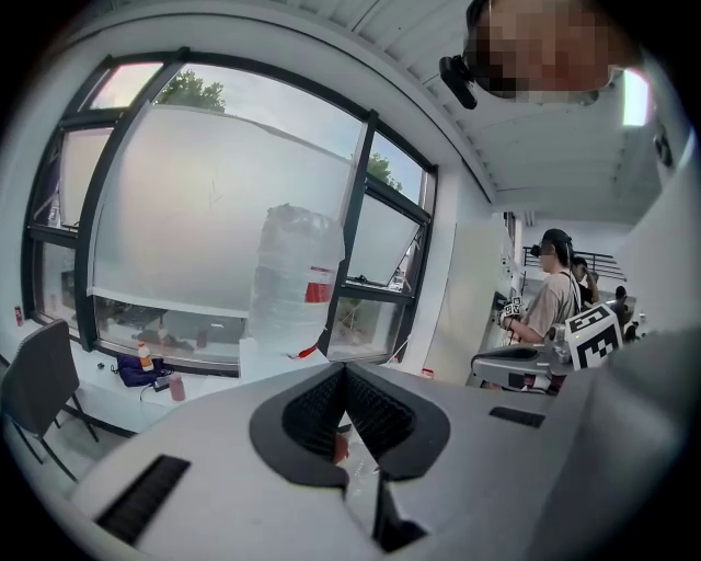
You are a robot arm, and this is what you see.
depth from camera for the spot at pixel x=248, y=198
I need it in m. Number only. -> 0.807
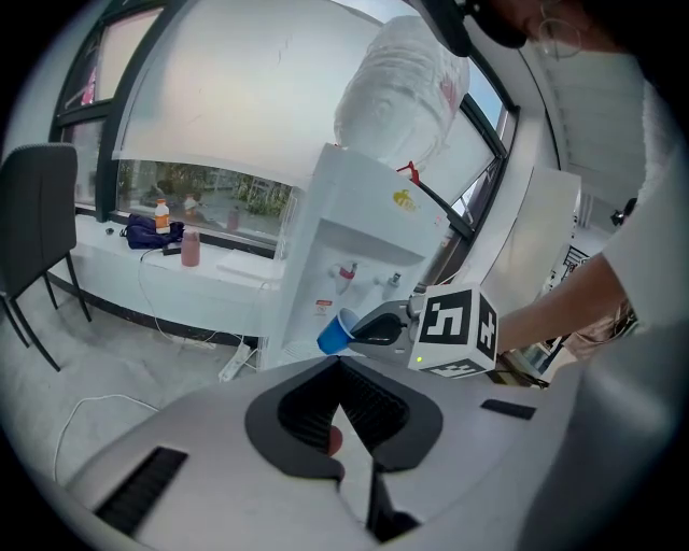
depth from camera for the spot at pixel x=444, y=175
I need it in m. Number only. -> 0.977
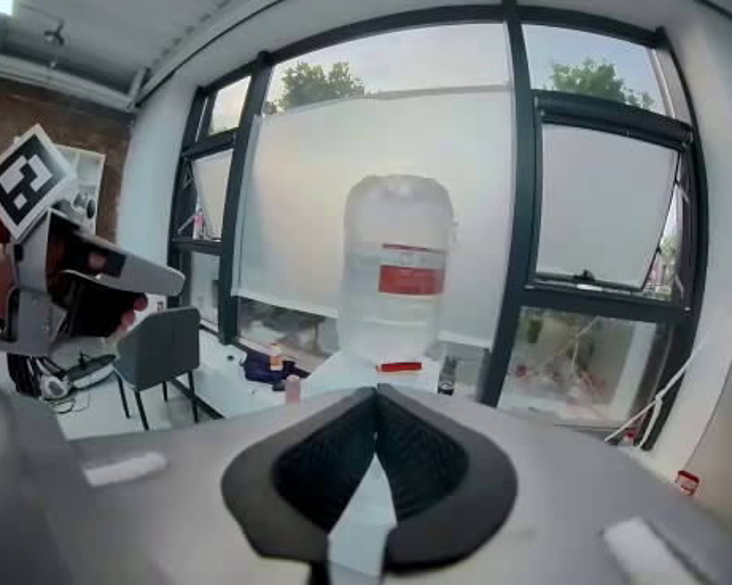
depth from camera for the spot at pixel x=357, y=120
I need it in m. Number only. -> 1.090
